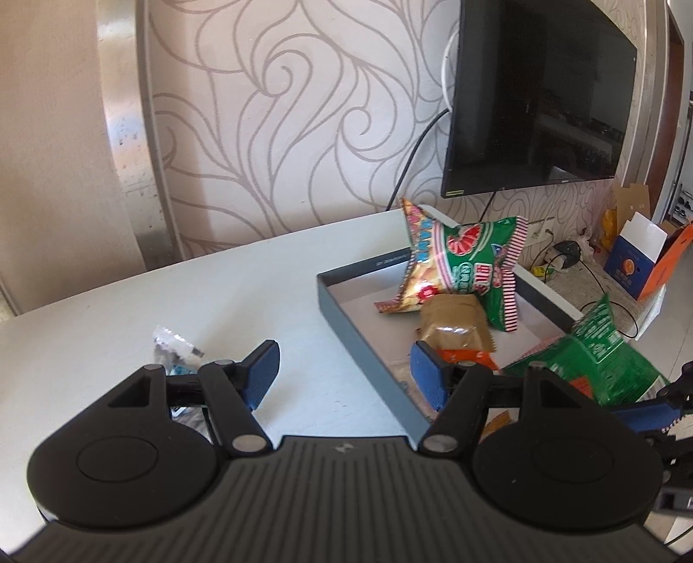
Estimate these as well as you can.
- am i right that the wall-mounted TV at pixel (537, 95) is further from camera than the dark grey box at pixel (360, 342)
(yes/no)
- yes
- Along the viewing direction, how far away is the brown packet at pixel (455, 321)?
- 0.213 m
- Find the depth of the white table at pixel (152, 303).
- 0.299 m
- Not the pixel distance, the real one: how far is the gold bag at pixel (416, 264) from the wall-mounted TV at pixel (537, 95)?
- 0.536 m
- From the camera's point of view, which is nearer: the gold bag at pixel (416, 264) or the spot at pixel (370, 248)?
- the gold bag at pixel (416, 264)
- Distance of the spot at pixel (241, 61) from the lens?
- 0.359 m
